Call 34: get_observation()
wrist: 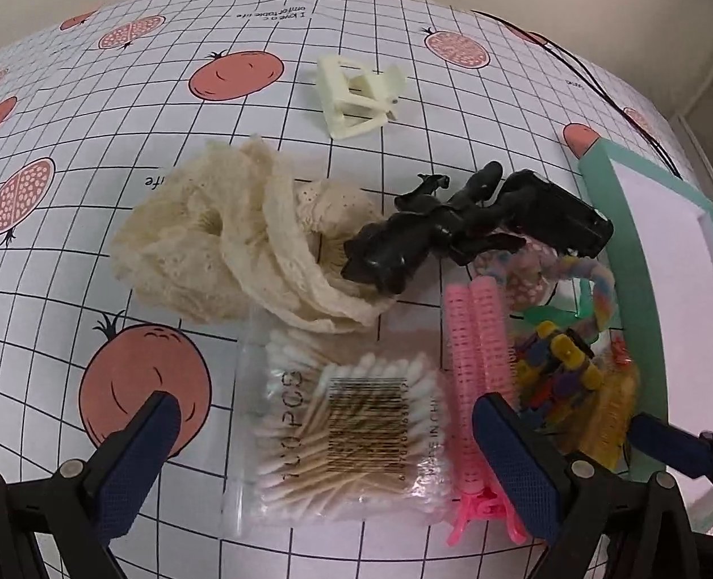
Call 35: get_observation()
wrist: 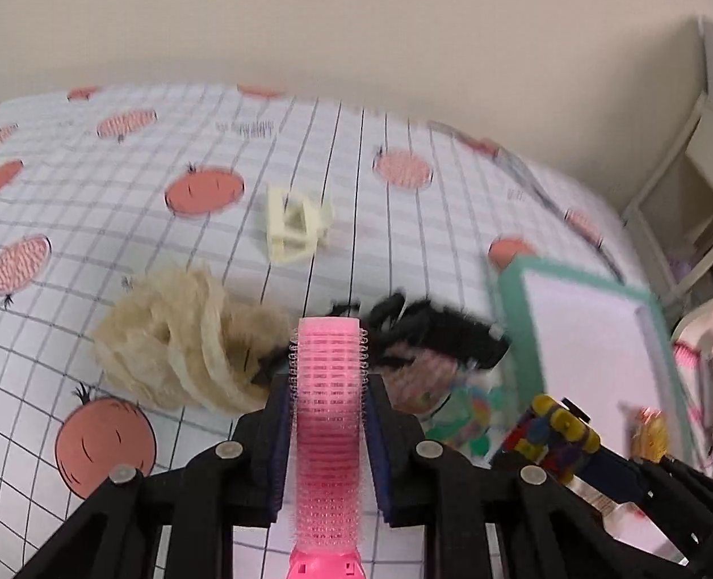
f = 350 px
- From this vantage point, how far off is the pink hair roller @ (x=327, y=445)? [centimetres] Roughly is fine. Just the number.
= 10
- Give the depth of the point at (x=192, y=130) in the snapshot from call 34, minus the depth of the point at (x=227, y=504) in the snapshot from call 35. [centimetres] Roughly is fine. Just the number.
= 12
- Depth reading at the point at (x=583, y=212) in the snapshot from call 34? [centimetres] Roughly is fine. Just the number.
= 15
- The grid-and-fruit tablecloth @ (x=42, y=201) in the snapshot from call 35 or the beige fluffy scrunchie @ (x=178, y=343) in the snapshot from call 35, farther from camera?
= grid-and-fruit tablecloth
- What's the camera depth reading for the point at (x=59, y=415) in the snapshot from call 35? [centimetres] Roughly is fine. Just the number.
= 14
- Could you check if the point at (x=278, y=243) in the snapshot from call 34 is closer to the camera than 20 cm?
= Yes
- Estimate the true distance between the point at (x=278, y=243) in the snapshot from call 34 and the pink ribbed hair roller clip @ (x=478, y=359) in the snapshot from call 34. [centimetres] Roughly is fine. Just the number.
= 8
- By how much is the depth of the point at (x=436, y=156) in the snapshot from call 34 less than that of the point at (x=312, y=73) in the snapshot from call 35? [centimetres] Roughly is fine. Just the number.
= 21
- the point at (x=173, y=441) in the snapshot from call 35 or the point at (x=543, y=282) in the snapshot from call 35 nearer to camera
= point at (x=173, y=441) in the snapshot from call 35
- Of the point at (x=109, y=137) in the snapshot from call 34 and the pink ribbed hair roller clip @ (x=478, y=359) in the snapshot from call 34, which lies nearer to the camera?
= pink ribbed hair roller clip @ (x=478, y=359) in the snapshot from call 34
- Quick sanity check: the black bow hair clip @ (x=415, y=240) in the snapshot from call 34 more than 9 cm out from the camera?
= Yes
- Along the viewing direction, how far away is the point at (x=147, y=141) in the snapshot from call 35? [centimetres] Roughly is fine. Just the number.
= 29
